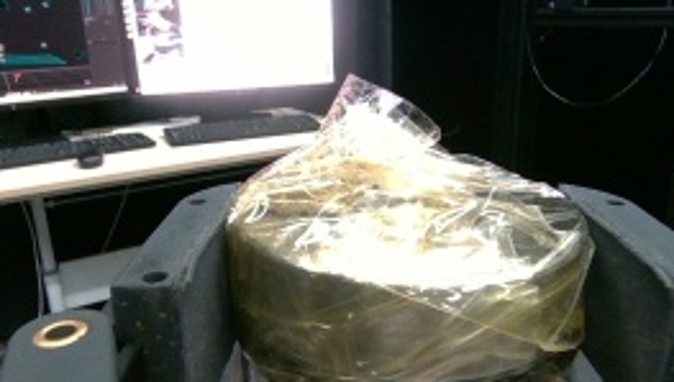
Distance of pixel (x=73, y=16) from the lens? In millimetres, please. 1421 mm.
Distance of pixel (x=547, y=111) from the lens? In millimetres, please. 1345 mm.
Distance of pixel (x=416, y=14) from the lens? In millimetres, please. 1574 mm.
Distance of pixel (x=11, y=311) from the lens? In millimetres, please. 1644 mm.
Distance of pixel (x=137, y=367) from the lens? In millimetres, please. 70 mm.
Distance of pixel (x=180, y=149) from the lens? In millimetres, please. 1369 mm.
